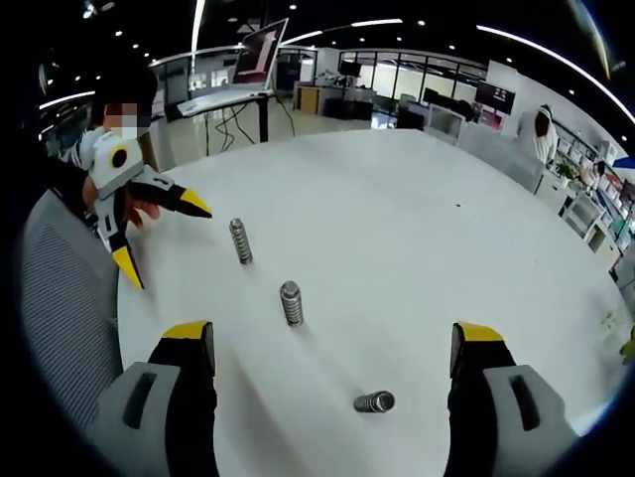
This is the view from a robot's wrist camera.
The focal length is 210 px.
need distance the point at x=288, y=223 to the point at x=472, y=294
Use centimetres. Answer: 27.3
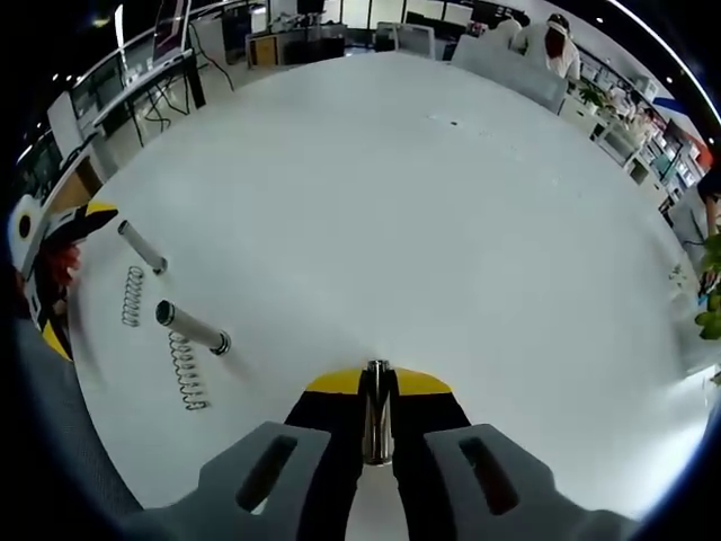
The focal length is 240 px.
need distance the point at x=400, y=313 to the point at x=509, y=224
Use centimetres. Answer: 14.1
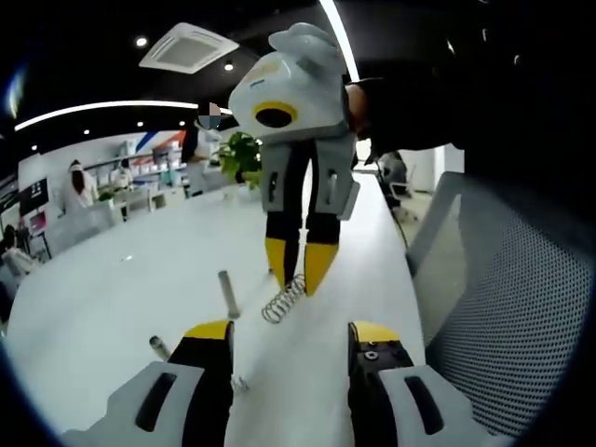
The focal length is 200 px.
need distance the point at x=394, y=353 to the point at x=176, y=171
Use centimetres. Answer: 417.8
